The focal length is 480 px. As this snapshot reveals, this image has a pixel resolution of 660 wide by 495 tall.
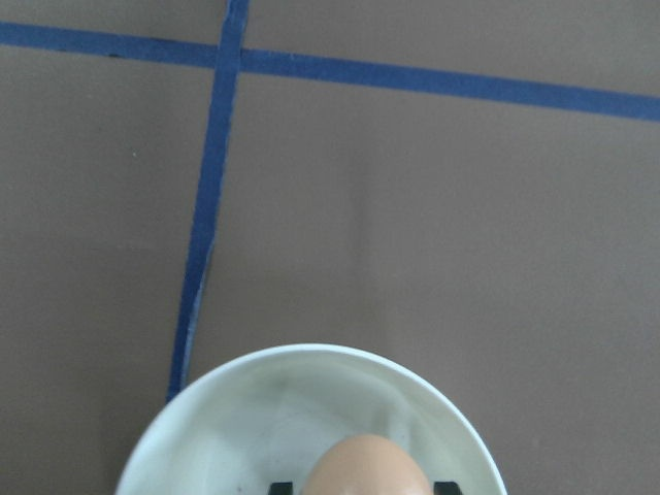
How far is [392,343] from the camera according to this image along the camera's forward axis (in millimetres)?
191

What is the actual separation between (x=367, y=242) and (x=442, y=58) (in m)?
0.082

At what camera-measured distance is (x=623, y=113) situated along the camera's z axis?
0.194 metres

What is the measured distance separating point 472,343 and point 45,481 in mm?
179

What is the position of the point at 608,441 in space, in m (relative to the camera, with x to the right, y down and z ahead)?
(0.109, 0.075, 0.187)

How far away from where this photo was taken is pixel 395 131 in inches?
7.72

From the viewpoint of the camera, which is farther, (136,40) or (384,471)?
(136,40)

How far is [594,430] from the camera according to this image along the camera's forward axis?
0.187 meters

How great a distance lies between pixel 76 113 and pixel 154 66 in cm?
3.8

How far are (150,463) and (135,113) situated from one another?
135 millimetres

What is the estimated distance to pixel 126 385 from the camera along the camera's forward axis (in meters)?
0.192

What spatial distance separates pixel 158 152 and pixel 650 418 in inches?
8.79

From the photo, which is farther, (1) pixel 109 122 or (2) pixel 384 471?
(1) pixel 109 122

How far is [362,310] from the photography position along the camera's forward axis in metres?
0.192

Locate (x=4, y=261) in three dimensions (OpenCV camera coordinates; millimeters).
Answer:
(-133, 5, 196)

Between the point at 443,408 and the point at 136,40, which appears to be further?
the point at 136,40

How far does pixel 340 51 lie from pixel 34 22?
0.131 m

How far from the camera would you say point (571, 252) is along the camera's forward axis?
19.2 cm

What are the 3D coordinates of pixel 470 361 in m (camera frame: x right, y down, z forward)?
(0.056, 0.044, 0.190)

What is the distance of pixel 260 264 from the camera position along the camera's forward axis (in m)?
0.194

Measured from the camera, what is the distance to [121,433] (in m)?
0.191
